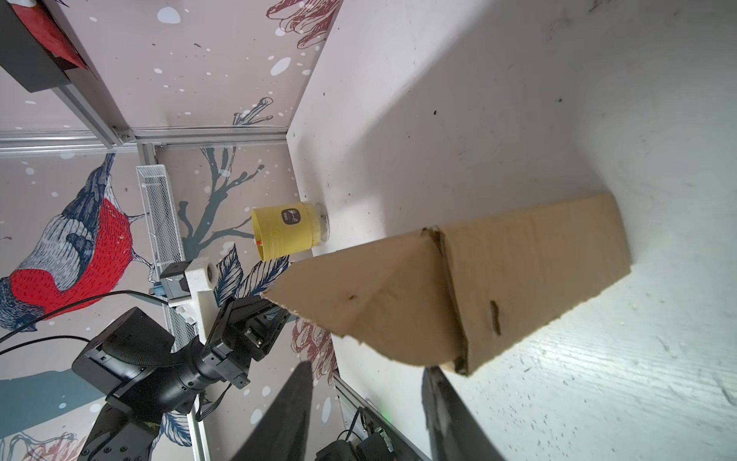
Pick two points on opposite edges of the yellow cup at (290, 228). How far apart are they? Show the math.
Real size ~ 10.3 cm
Endpoints: (287, 205), (295, 252)
Size in the image = sqrt((295 - 287)**2 + (252 - 205)**2) = 48 px
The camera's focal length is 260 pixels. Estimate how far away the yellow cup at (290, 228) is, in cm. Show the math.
Depth = focal length * real size / size in the image = 260 * 10.3 / 48 = 55.8 cm
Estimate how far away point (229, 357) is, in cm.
28.9
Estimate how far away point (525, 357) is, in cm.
25.1
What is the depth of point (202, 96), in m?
0.60
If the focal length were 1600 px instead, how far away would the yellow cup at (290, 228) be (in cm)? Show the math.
Depth = focal length * real size / size in the image = 1600 * 10.3 / 48 = 343.3 cm
